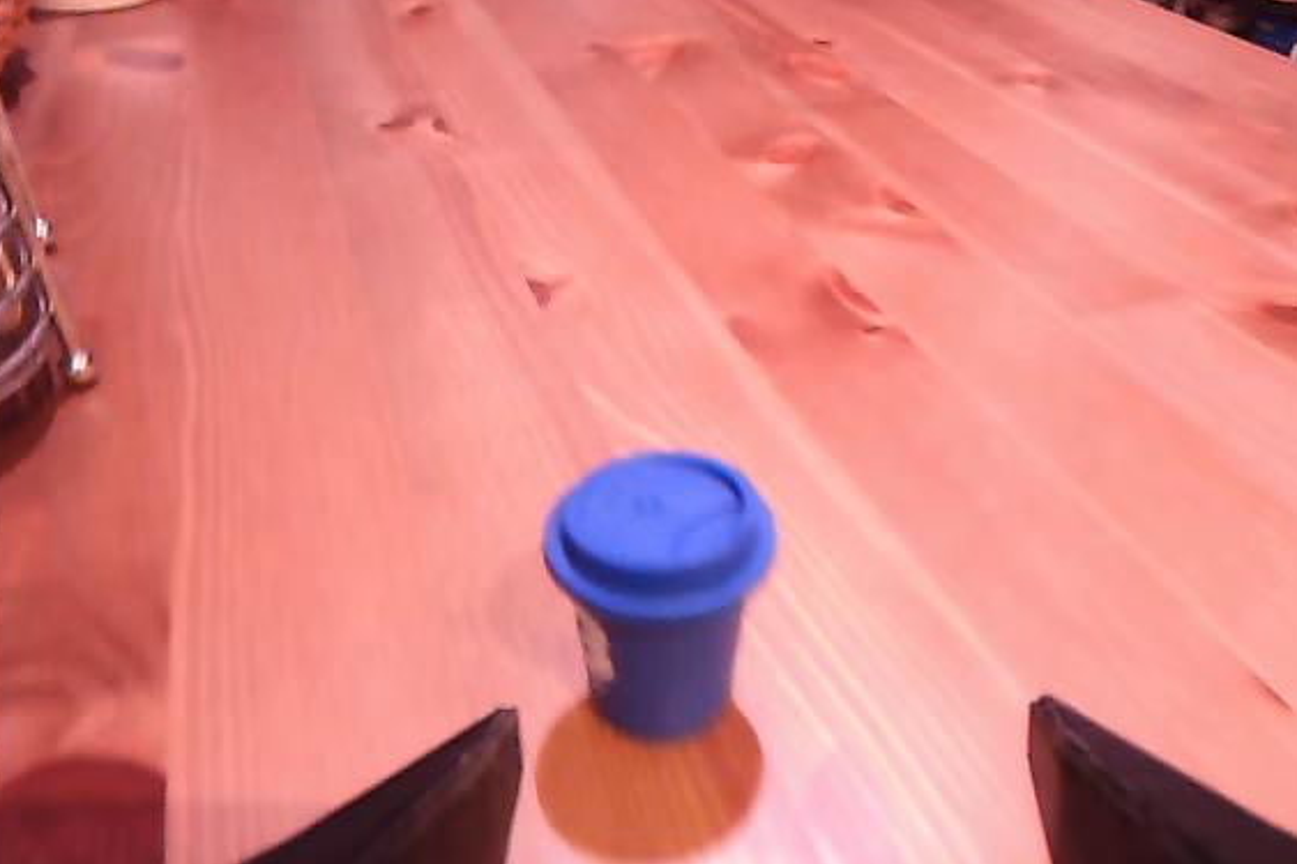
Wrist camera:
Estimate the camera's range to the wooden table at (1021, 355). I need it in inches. Its depth is about 11.2 in.
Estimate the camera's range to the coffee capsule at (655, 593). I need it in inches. Its depth is about 6.0 in.
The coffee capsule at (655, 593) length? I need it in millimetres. Maybe 47 mm.
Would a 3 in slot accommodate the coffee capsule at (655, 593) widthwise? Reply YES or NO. YES.
